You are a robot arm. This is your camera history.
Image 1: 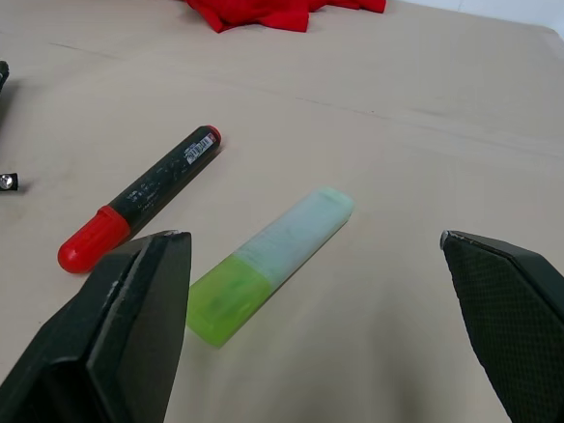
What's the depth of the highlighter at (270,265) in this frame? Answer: 17.1 centimetres
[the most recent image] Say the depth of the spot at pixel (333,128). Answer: 27.4 centimetres
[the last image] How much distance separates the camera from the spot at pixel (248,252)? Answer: 17.6 centimetres
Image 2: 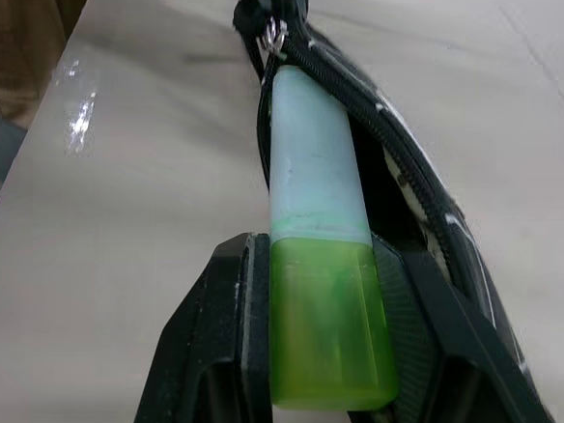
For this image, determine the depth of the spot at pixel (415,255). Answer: 8.0 centimetres
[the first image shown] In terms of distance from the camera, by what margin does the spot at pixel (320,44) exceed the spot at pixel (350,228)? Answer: 19.7 centimetres
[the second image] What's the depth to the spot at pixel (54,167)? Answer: 19.4 centimetres
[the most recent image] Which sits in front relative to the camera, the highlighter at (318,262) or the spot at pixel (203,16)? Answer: the highlighter at (318,262)
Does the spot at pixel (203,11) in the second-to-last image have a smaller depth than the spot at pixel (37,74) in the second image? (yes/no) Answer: yes
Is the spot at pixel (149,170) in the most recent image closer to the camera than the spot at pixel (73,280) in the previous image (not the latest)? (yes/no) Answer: no
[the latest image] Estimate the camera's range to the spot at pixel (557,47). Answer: 36.0 centimetres
